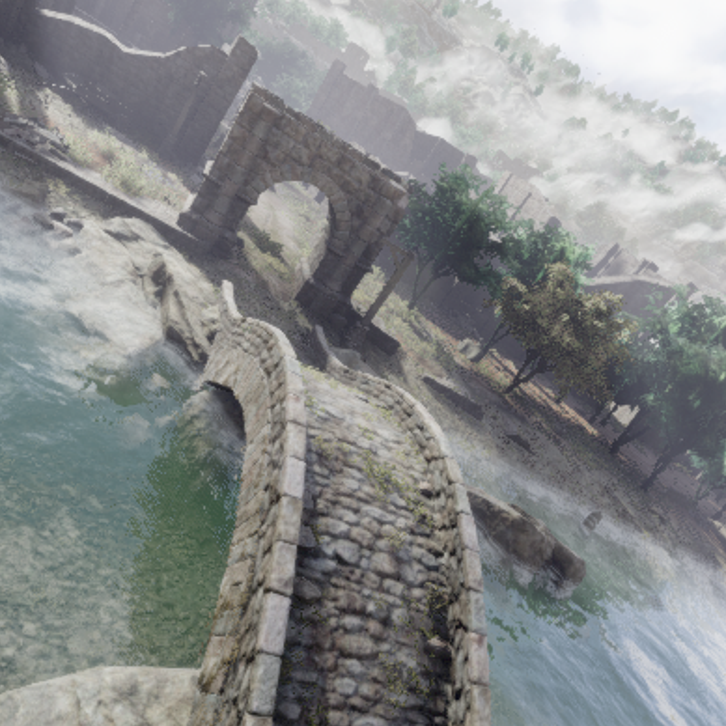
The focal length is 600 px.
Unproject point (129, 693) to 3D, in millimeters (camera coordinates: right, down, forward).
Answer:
(-3292, 4645, 8438)

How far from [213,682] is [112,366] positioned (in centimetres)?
988

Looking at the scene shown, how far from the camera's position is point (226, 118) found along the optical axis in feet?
211

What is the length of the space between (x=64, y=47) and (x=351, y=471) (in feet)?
93.4

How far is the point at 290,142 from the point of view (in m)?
22.8

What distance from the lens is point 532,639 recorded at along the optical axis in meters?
19.5

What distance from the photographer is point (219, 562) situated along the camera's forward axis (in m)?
13.5

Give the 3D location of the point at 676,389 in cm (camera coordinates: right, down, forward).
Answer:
(2073, 169, 3987)

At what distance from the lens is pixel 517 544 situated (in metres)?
20.5

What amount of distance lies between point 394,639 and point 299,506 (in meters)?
2.77

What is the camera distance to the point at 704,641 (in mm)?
29771

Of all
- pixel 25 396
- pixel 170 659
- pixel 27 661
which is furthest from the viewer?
pixel 25 396

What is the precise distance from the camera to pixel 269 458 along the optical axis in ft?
33.9

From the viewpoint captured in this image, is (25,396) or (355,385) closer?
(25,396)

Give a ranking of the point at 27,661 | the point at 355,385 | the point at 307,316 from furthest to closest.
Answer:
the point at 307,316
the point at 355,385
the point at 27,661

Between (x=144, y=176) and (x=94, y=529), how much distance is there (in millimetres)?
17875

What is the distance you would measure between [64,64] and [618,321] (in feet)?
104

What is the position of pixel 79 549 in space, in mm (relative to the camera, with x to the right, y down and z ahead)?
(-5522, 3616, 11585)

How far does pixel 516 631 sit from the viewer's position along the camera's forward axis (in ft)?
63.2

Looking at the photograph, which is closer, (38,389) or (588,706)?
(38,389)

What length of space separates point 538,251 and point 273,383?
30932mm

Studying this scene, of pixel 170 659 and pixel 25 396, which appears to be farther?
pixel 25 396

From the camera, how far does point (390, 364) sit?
2743 cm
